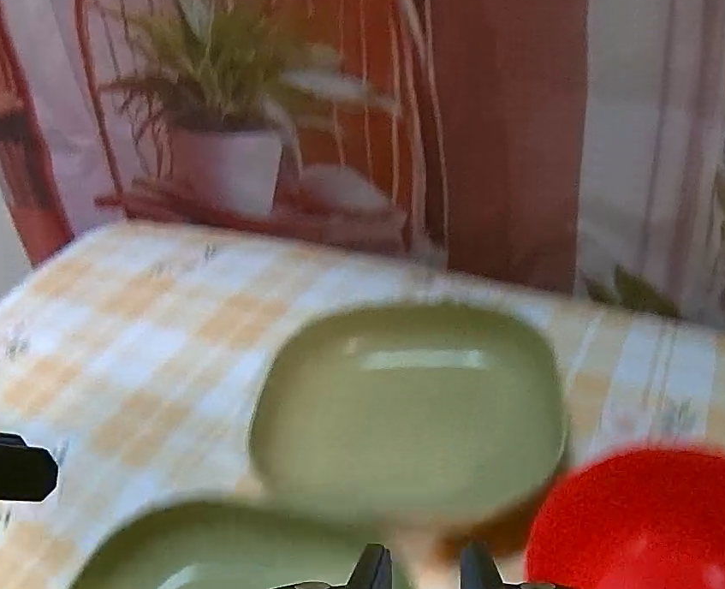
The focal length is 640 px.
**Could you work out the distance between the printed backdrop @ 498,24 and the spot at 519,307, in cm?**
19.7 cm

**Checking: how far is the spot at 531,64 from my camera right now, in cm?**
41.4 cm

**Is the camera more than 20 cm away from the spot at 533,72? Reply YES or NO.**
YES

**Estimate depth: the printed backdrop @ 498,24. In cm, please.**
40.6 cm

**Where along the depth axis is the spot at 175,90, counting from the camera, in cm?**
59.3 cm

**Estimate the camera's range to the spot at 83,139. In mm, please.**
717 mm

